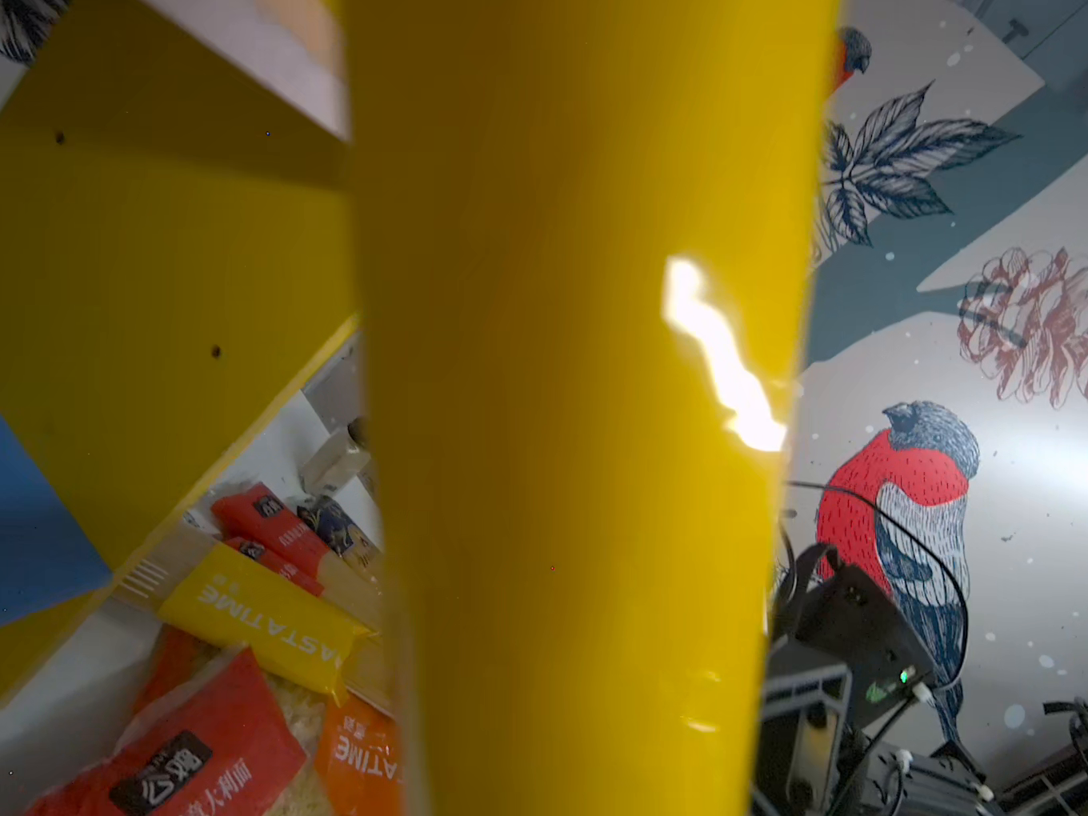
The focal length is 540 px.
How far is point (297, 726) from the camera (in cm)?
42.3
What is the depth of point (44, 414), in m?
0.28
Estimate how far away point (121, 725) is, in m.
0.37
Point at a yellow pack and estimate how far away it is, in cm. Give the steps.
Position in the image: (234, 604)
Edge pixels: (185, 578), (348, 657)
Apparent size = sqrt((348 - 185)^2 + (657 - 578)^2) = 181 px
True size ≈ 14.0 cm
Depth = focal length * true size / apparent size = 540 * 14.0 / 181 = 41.8 cm
